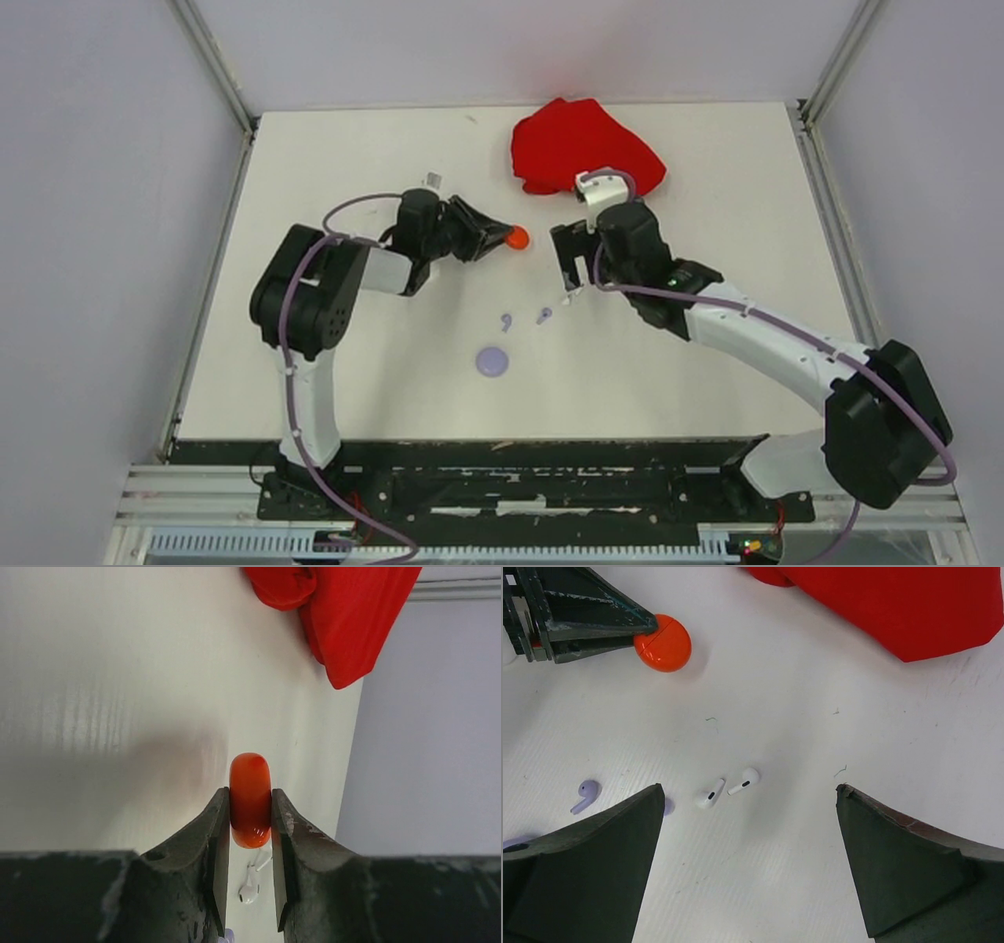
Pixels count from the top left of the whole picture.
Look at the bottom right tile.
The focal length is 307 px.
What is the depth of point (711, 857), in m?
0.278
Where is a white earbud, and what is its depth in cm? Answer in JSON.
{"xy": [712, 792], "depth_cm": 27.7}
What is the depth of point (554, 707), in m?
0.286
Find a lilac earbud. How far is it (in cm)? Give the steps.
Position in the image: (585, 795)
Opposite edges: (582, 810), (593, 781)
Apparent size = sqrt((593 - 582)^2 + (810 - 781)^2) = 31 px
Real size: about 2.9 cm
Distance = focal length * real size / apparent size = 307 * 2.9 / 31 = 28.7 cm
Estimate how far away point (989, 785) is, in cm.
30.7
